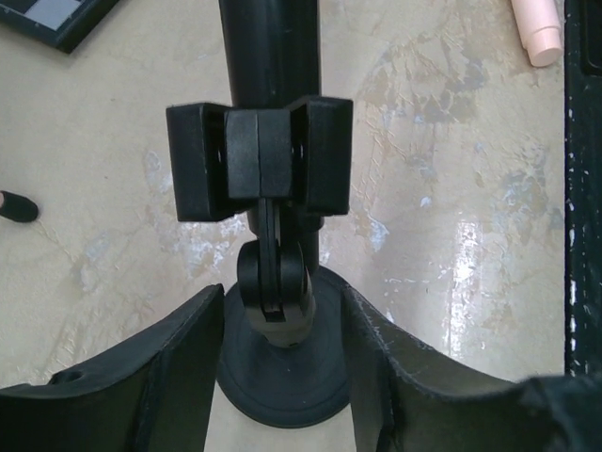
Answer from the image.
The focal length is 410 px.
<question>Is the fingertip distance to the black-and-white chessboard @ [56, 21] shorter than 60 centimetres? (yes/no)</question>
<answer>yes</answer>
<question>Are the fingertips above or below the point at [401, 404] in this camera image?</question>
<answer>above</answer>
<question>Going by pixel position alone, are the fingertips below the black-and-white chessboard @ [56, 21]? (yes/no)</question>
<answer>yes</answer>
